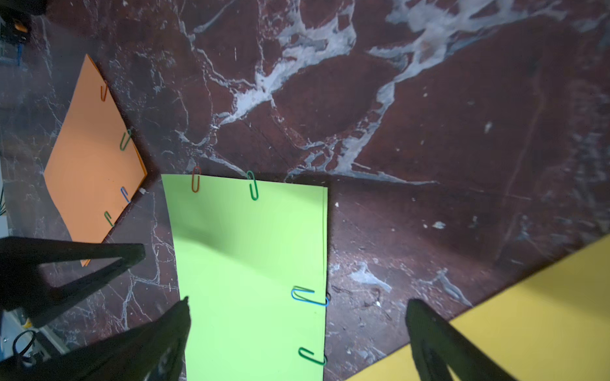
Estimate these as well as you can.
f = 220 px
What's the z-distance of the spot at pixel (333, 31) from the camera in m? The camera is 0.131m from the spot at pixel (333, 31).
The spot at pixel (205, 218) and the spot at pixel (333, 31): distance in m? approx 0.166m
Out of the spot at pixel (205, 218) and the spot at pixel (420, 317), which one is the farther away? The spot at pixel (205, 218) is more distant.
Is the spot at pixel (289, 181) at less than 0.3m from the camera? yes
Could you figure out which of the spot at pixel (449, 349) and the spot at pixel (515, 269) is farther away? The spot at pixel (515, 269), it's more distant.
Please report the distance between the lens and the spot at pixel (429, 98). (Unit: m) Roughly 0.118m from the viewpoint.
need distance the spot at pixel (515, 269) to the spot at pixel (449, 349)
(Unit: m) About 0.072m.
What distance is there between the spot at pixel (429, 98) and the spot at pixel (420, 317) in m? It comes to 0.098m.
